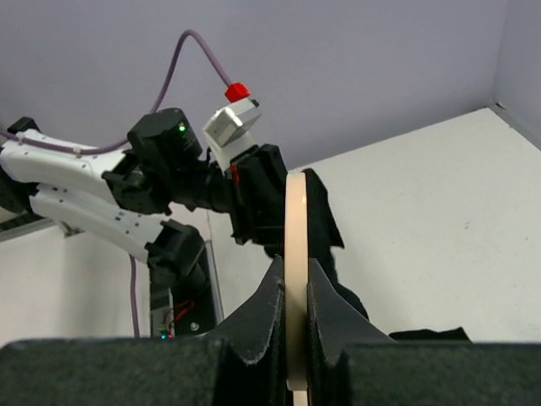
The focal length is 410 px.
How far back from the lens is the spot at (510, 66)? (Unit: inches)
34.6 in

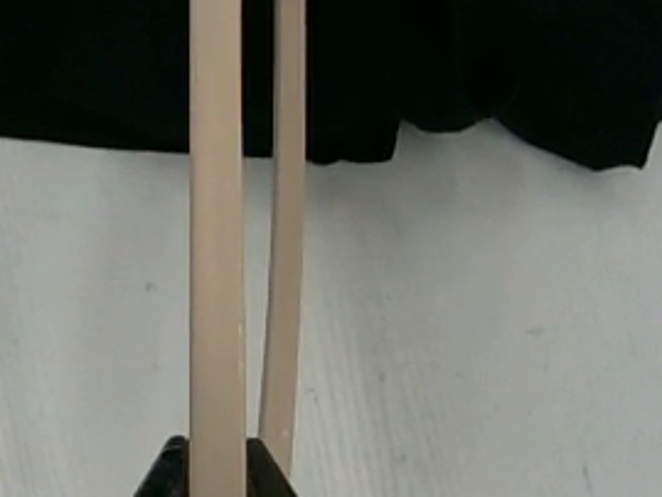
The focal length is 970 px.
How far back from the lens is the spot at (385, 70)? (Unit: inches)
14.9 in

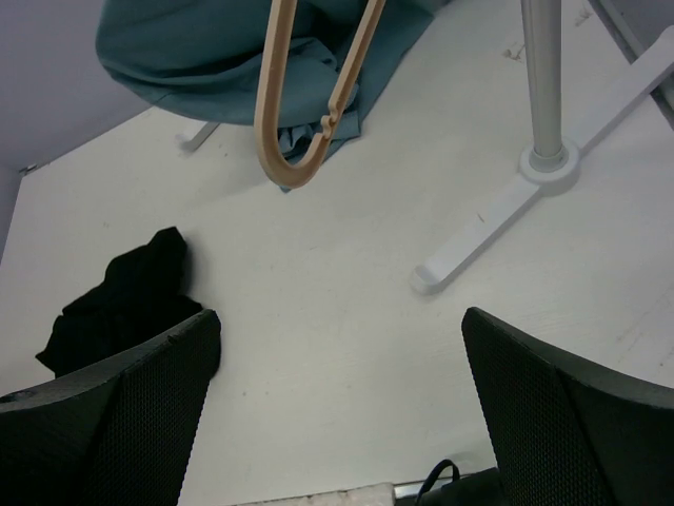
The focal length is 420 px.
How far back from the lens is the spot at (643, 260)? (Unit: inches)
14.7 in

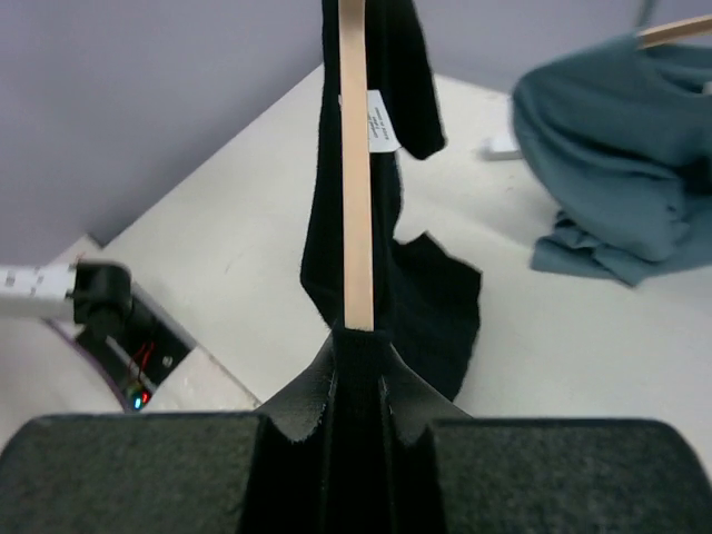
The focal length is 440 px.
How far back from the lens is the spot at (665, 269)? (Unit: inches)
22.2 in

